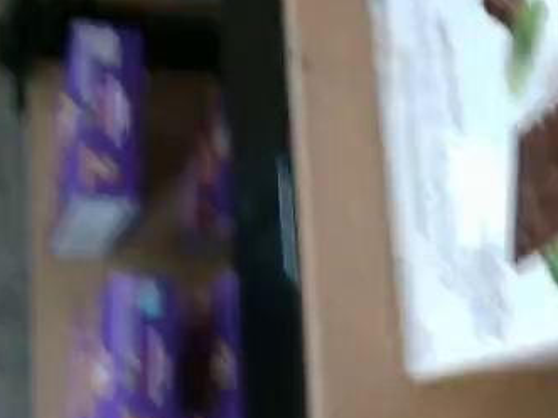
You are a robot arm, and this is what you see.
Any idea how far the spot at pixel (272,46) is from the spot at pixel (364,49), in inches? 1.3 inches.
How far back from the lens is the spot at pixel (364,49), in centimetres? 33.4 centimetres.
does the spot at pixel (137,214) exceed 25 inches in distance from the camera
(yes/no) Yes.
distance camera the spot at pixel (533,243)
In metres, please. 0.239 metres.
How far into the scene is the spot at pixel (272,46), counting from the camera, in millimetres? 348 millimetres.
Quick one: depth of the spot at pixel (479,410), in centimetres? 30.9 centimetres.
